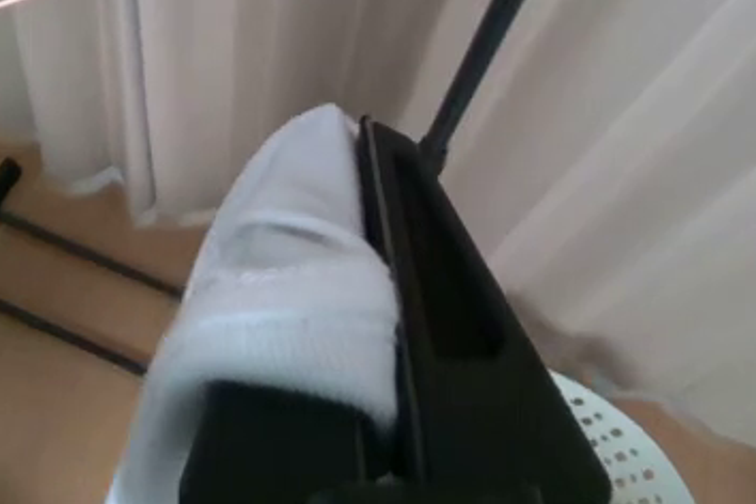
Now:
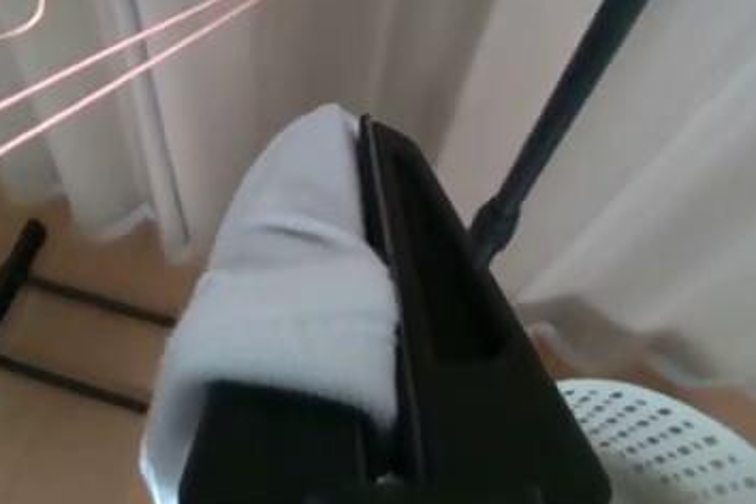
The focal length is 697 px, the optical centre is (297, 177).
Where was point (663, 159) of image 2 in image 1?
[598, 152]
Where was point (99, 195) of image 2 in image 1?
[77, 140]
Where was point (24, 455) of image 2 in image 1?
out of view
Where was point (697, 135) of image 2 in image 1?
[629, 132]
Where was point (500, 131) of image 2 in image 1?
hidden
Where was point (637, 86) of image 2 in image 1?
[580, 79]
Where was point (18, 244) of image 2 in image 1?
out of view
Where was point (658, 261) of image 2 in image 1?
[591, 260]
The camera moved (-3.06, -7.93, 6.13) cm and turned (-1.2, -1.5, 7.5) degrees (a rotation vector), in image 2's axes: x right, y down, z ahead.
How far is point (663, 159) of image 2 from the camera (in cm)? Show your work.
In image 1: (598, 152)
Lens distortion: small
With the camera's turn undone = (598, 152) rotated by (1.2, 1.5, -7.5) degrees = (613, 96)
Disparity in y = 96 - 159 = -63 px
Pixels from centre = 96 - 177 = -81 px
Depth = (focal length × move down - pixels from centre × move ahead) / disparity = (697 × (-7.93) - (-81) × 6.13) / (-63) = (-5527.21 - (-496.53)) / (-63) = -5030.68 / (-63) = 79.9 cm
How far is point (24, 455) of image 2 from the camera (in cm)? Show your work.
In image 1: out of view, so can't triangulate
Depth by eye ≈ 122.2 cm
